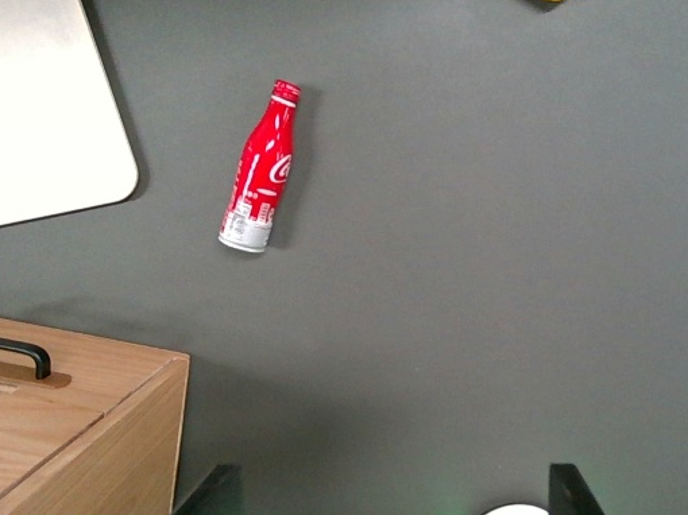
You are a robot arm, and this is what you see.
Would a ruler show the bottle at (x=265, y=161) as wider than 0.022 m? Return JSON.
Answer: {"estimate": true}
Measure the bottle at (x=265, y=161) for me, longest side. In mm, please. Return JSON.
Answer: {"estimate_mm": 192}
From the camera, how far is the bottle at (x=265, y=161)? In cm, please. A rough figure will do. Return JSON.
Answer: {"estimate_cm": 57}
